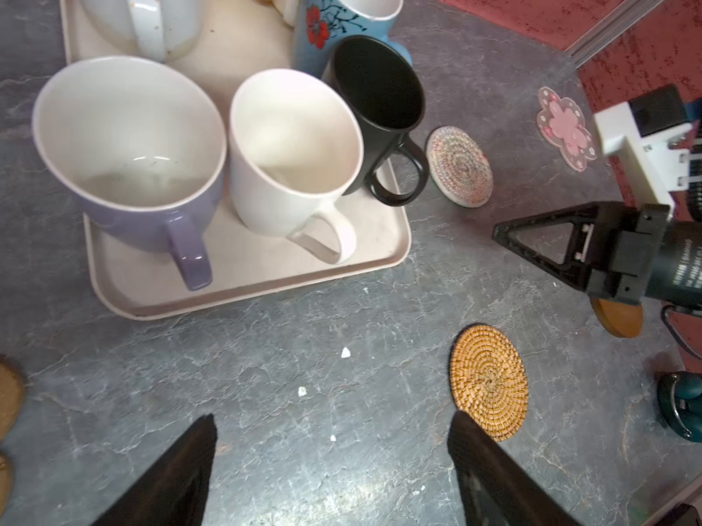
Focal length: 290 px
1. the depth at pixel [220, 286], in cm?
about 22.8 cm
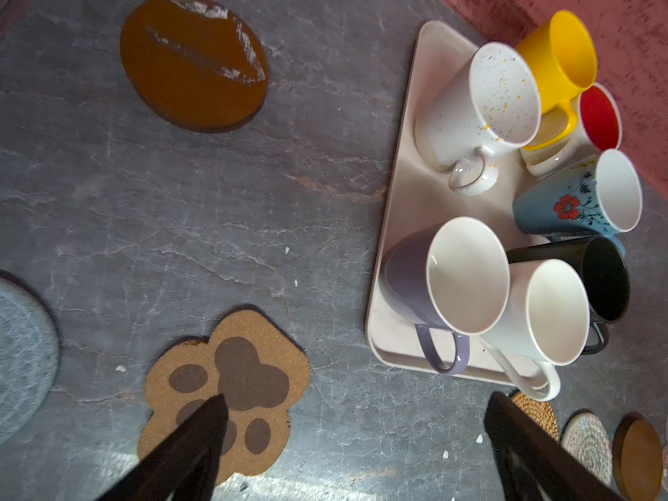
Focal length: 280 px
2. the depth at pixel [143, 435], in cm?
about 21.5 cm
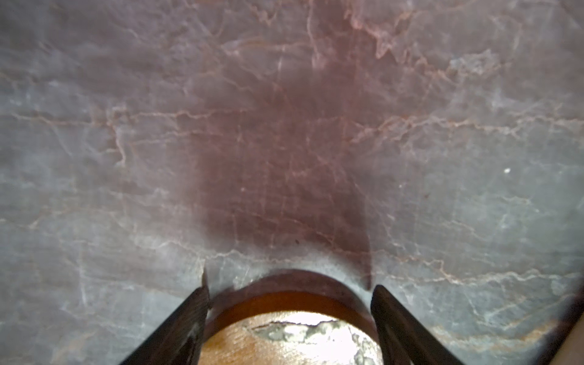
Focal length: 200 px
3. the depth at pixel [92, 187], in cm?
about 8.6 cm
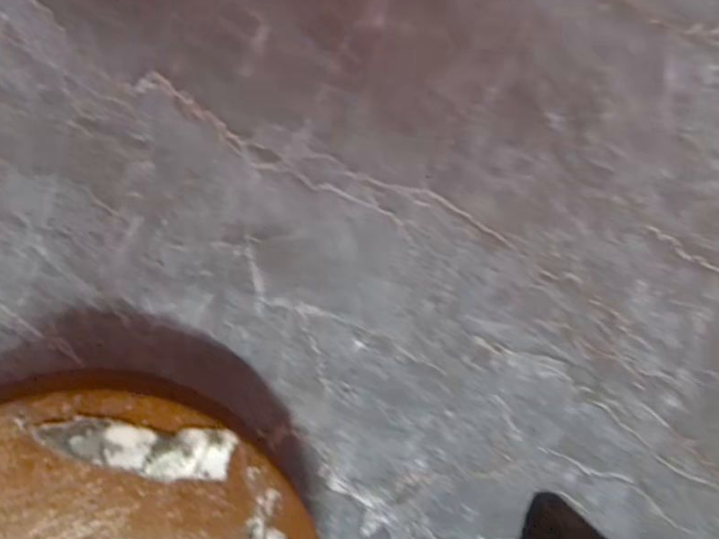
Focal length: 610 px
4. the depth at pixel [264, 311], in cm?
about 14.2 cm
